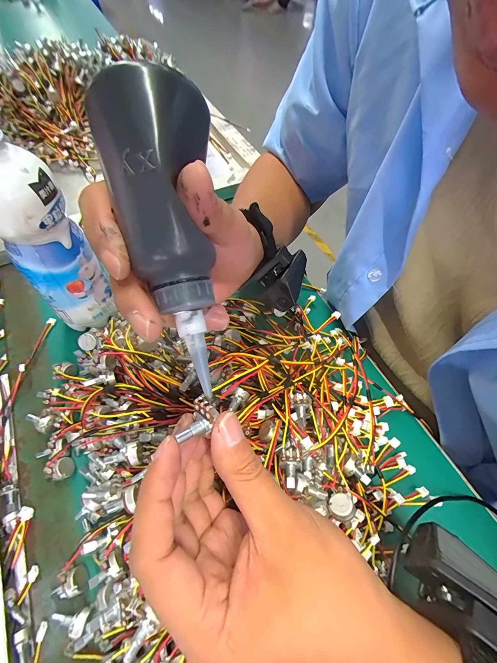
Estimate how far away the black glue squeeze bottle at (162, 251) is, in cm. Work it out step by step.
Opposite edges: (113, 63), (212, 399)
True size ≈ 16.7 cm
Size in pixels = √((212 − 113)² + (399 − 63)²) = 350 px
Focal length ≈ 300 px
Depth = focal length × true size ÷ size in pixels = 300 × 16.7 ÷ 350 = 14.3 cm
